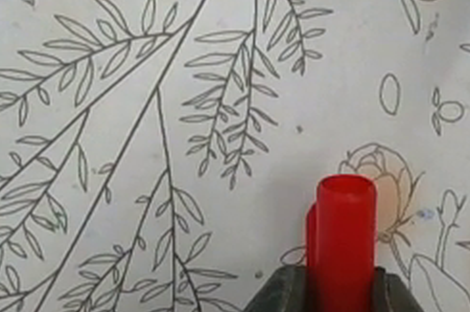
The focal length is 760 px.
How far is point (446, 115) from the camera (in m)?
0.16
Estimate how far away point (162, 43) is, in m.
0.15
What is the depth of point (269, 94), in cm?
15.5
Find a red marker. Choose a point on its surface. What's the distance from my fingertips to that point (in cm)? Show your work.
Where the fingertips would meet: pixel (340, 287), depth: about 14.9 cm
Red marker: pixel (344, 213), depth: about 13.2 cm
Forward = object depth - fingertip depth = 13.2 - 14.9 = -1.7 cm
Right of the fingertips: about 0.1 cm
Down from the fingertips: about -1.5 cm
Distance = sqrt(forward^2 + right^2 + down^2) = sqrt((-1.7)^2 + 0.1^2 + (-1.5)^2) = 2.3 cm
